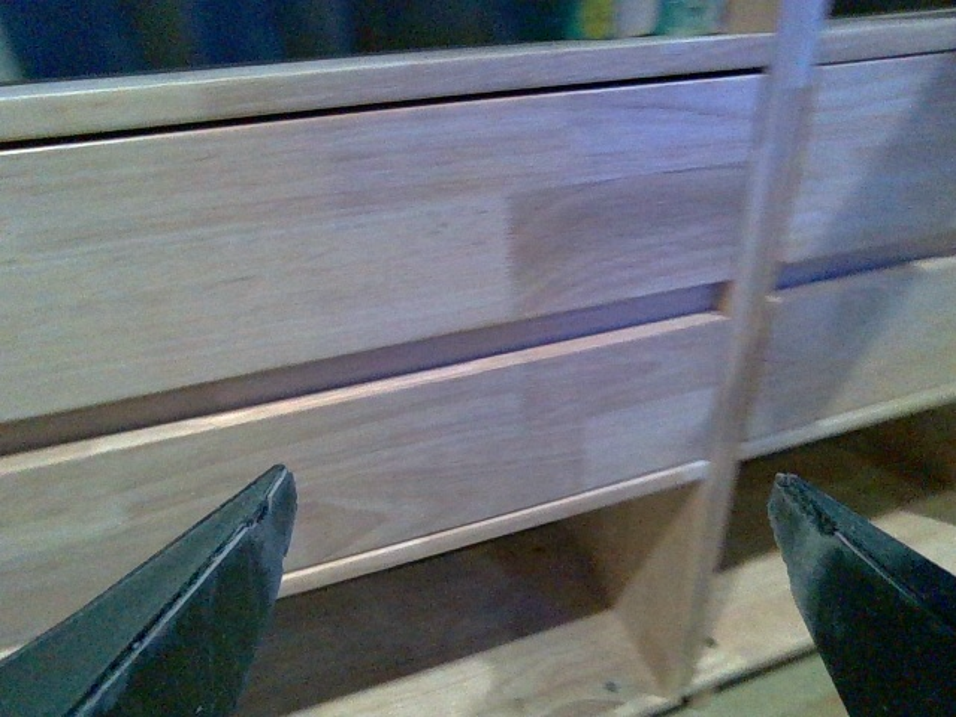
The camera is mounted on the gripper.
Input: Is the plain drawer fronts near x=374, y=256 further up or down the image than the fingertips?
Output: Up
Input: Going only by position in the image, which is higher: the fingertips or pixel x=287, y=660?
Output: The fingertips
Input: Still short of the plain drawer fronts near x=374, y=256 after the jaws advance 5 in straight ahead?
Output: Yes
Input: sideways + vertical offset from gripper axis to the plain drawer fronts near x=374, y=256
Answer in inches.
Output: Left 2.5 in; down 1.6 in
